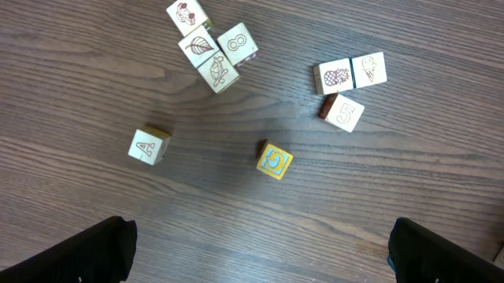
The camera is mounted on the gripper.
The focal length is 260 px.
The yellow cube @ (276,158), relative to the gripper: left side or right side?
right
How much does the wrist need to advance for the fingertips to be even with the yellow cube @ (276,158) (centimetres)? Number only.
16.0
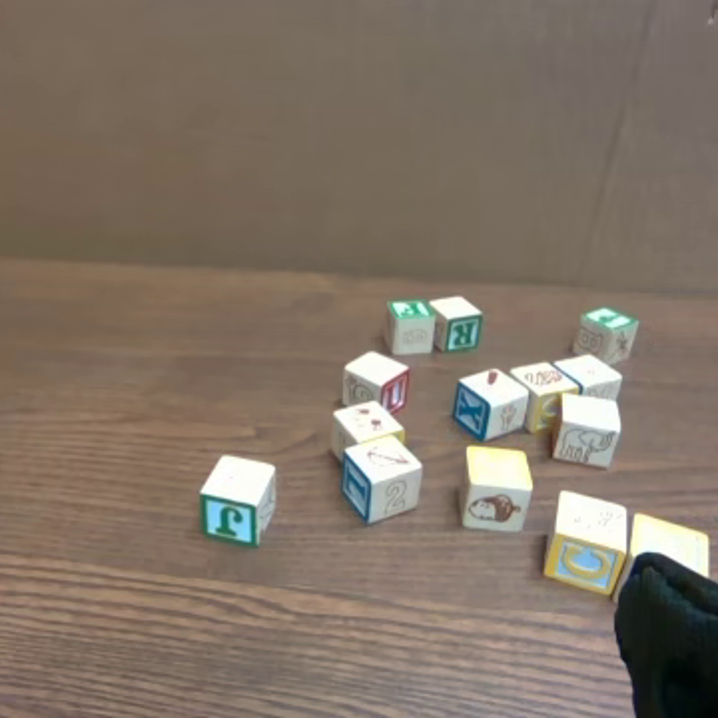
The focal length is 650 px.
The pale wooden cube @ (495,495), relative to the gripper: left side or right side?
right
How much does the wrist need to advance for the fingertips to be even with the pale wooden cube @ (495,495) (centimetres)? Number only.
18.6
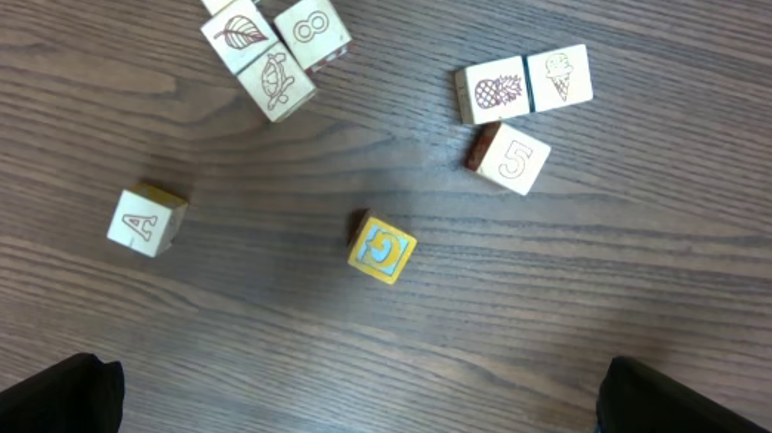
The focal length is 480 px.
The yellow cube @ (385,244), relative to the gripper: left side or right side?
right
How much does the wrist need to advance for the fingertips to be even with the yellow cube @ (385,244) (centimetres)? Number only.
16.0
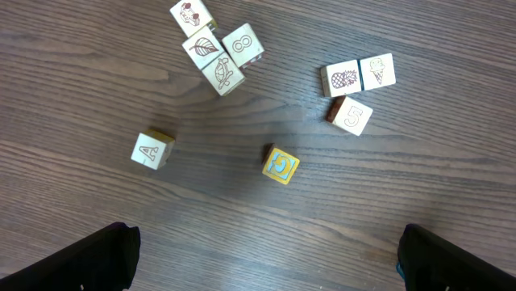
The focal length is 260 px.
The yellow cube @ (282,162), relative to the gripper: left side or right side?
right
How much does the wrist need to advance for the fingertips to be even with the yellow cube @ (282,162) (centimetres)? Number only.
16.0
